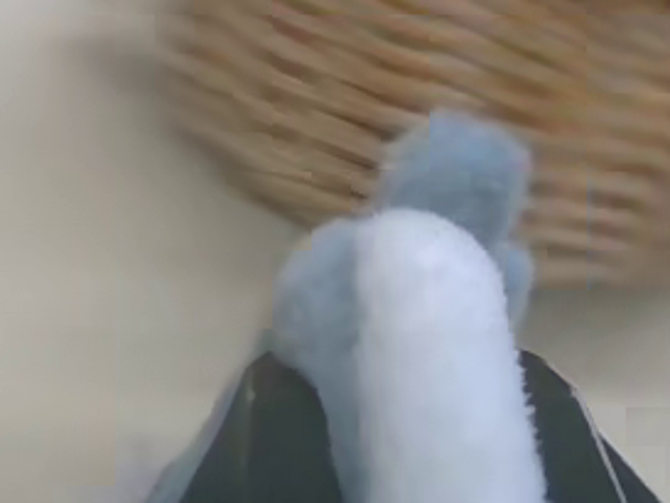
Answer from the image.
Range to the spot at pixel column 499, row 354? 2.8 inches
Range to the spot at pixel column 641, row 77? 8.4 inches
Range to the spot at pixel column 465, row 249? 3.1 inches
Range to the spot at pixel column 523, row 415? 2.8 inches
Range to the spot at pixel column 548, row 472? 2.7 inches
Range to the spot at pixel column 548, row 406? 2.9 inches
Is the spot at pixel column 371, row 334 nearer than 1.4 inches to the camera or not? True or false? false
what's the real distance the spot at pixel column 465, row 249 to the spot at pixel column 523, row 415 0.6 inches
